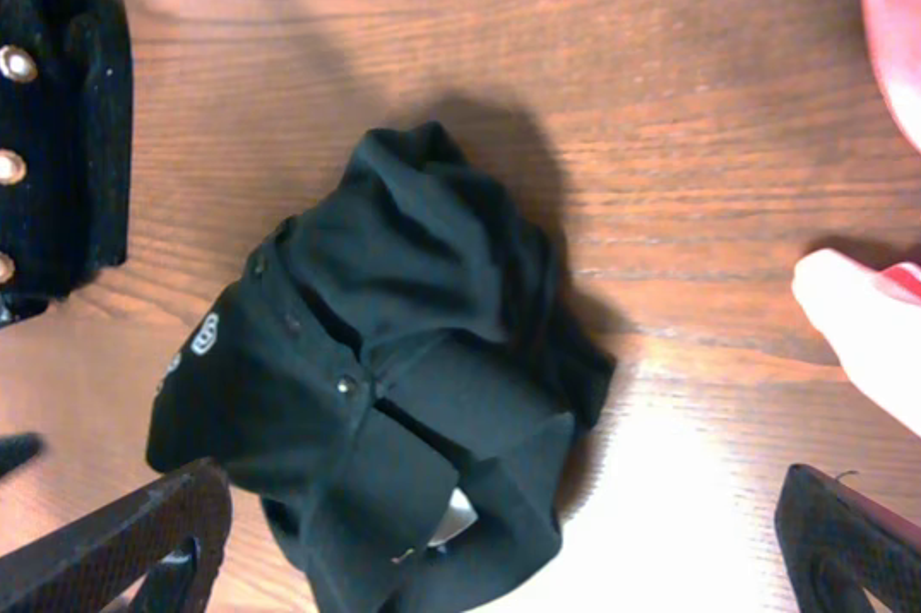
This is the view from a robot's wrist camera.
**In which direction and by how much should the end effector translate sideways to align with the black garment @ 389,379, in mm? Answer in JSON. Count left as positive.**
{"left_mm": 53}

**In which direction and by how much should the end effector translate sideways to align with the white logo @ 206,338, in mm? Answer in JSON. Count left as positive.**
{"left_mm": 159}

**Along the viewing direction, how far away is the black garment @ 389,379, in mm? Answer in JSON.**
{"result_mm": 253}

**Is the white logo @ 206,338 beyond where the jaws end up after a 81mm advance along their pointing direction? Answer in JSON.**
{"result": true}

